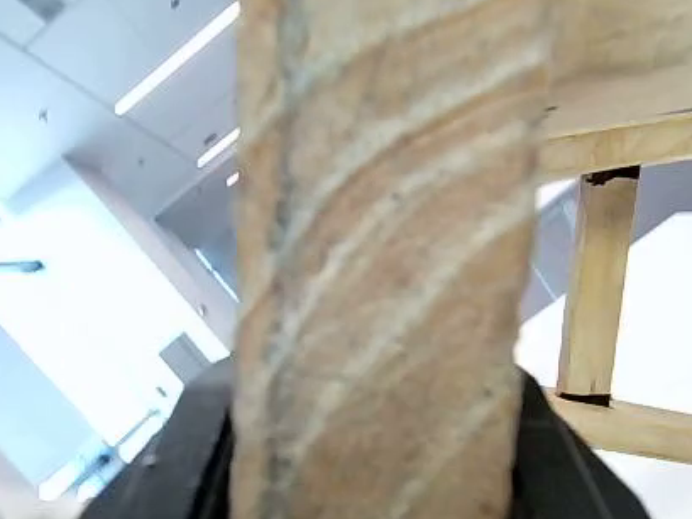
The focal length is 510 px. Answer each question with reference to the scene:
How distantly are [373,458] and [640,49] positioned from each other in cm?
6.4

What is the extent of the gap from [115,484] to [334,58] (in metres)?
0.055

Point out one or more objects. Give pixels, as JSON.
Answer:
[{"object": "crossbar", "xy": [598, 279]}]

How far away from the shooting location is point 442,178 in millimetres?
61

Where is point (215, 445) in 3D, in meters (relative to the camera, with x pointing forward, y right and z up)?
(0.064, -0.016, -0.024)

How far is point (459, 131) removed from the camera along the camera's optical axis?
0.200 ft

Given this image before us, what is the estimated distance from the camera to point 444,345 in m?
0.059

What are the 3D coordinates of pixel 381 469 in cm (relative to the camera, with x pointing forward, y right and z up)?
(5.8, 0.4, -2.5)

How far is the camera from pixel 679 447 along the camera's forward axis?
163mm

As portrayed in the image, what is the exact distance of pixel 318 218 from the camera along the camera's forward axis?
2.38 inches

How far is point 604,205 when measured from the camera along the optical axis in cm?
16.6

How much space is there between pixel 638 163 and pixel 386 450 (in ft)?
0.461

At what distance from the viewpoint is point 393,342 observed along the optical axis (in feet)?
0.194

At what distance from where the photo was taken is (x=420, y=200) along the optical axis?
61mm

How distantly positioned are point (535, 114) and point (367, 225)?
0.94 inches
